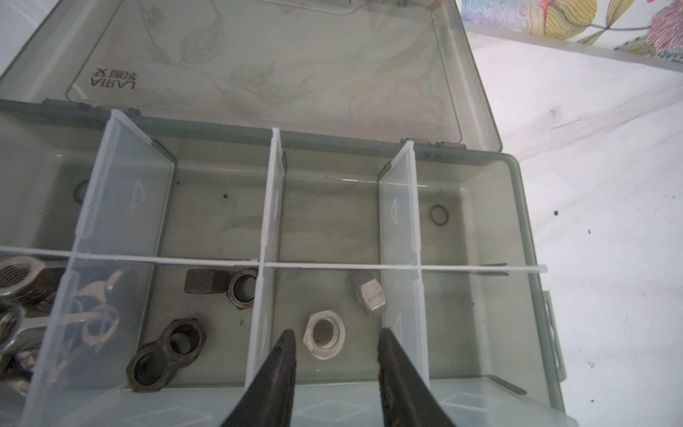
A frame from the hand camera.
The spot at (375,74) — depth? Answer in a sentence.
That's 21.0 centimetres.

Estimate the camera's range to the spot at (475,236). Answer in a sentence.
It's 17.9 centimetres away.

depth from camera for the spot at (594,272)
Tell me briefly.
Approximately 19.5 centimetres.

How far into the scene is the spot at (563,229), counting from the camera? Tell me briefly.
Roughly 20.1 centimetres from the viewpoint.

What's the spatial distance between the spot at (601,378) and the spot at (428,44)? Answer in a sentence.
I get 28.7 centimetres.

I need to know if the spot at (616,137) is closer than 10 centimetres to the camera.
no

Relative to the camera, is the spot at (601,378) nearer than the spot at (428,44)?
yes

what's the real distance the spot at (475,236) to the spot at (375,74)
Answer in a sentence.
That's roughly 15.0 centimetres.

